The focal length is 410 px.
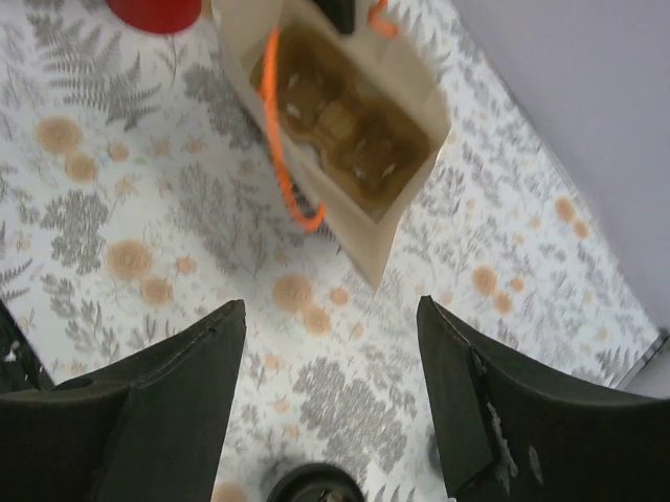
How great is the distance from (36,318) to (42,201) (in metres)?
0.114

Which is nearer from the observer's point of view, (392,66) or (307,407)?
(392,66)

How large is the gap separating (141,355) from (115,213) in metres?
0.378

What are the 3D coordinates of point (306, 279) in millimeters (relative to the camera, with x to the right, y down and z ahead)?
(-33, 28, 472)

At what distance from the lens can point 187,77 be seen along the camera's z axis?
473 mm

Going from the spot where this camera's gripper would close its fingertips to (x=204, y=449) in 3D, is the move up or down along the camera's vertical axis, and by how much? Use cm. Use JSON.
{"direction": "down", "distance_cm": 3.0}

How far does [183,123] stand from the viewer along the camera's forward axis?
46.1cm

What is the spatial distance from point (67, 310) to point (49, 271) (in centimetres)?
4.1

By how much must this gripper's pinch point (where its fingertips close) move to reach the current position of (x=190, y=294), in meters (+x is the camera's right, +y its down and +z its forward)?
(-0.150, 0.021, 0.277)

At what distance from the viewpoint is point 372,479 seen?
451mm

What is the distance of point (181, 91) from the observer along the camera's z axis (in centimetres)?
46.7

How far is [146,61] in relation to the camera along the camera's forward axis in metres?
0.460

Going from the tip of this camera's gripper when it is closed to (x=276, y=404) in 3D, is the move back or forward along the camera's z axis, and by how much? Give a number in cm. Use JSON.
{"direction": "forward", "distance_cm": 28.4}

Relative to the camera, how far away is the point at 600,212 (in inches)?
25.69

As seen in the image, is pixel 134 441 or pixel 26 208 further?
pixel 26 208

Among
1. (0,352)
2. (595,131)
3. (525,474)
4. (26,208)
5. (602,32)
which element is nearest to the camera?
(525,474)

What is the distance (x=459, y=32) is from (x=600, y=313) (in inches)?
18.92

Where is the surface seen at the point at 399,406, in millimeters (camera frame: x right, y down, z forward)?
(75, 176, 478)

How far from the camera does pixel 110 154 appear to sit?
428 mm

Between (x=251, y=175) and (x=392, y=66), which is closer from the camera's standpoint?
(x=392, y=66)

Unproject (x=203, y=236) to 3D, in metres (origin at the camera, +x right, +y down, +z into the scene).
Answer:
(-0.142, -0.020, 0.443)

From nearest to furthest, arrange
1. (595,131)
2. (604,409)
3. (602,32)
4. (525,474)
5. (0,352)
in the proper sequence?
(604,409) → (525,474) → (0,352) → (602,32) → (595,131)

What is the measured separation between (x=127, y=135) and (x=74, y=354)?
0.752ft

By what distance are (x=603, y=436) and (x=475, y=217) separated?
0.552 m

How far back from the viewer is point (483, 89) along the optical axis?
2.054 ft

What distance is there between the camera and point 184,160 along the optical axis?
45.3cm

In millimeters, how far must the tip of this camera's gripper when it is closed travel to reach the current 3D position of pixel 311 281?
326
